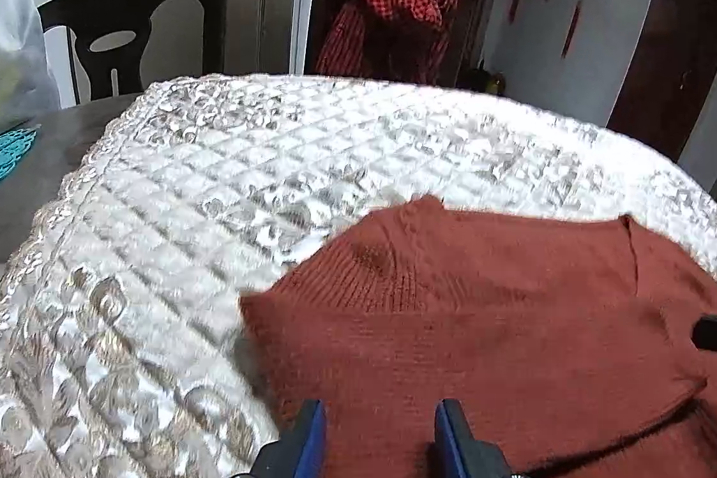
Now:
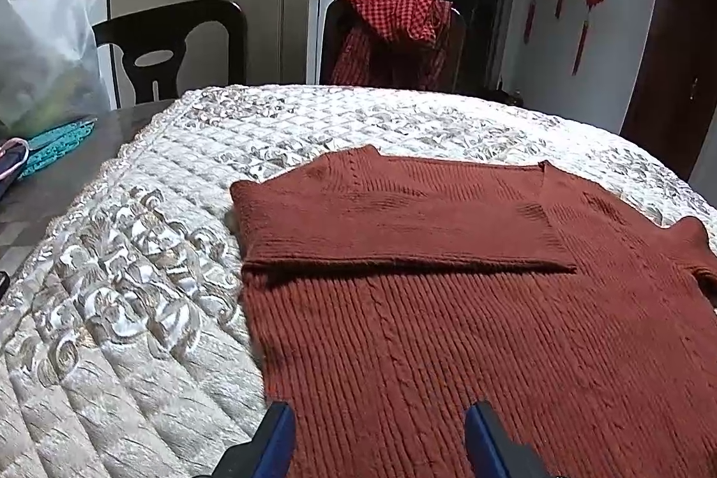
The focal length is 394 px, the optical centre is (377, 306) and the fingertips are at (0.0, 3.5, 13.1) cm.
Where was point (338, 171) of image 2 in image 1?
[405, 255]
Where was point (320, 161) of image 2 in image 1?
[371, 230]
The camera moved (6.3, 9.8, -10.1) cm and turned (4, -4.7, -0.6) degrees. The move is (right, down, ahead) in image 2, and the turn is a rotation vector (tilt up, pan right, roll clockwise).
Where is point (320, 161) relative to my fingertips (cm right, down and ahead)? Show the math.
Same point in image 1: (371, 230)
Lens distortion: too large to triangulate
Depth ≈ 32.0 cm
Right of the camera ≈ -4.9 cm
Down from the camera ≈ -12.5 cm
Offset = (right, down, depth) − fingertips = (-4.9, -12.5, 32.0) − (0.0, 3.5, 13.1) = (-4.9, -16.0, 18.9) cm
If I closed now, would that point be between the fingertips? no
